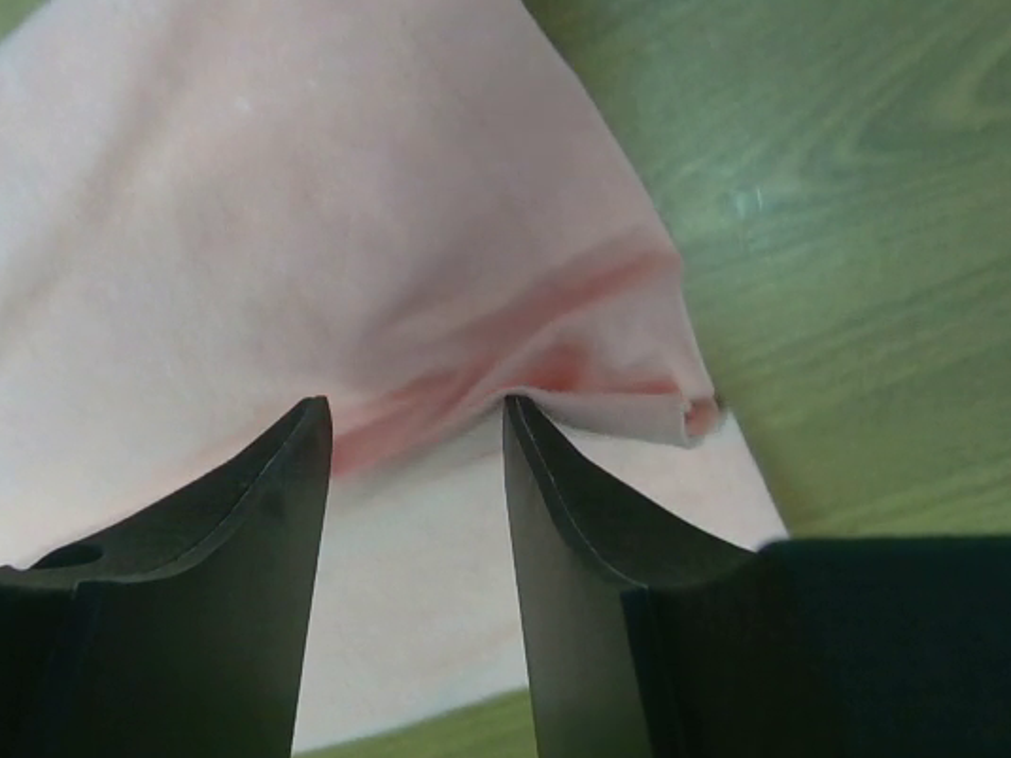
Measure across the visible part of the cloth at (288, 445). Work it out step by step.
Physical size ≈ 21.2 cm
Opposite edges: (33, 17), (444, 707)
Size in the image = sqrt((444 - 33)^2 + (707 - 17)^2) = 803 px
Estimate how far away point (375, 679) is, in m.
0.224
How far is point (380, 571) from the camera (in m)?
0.204
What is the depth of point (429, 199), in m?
0.158
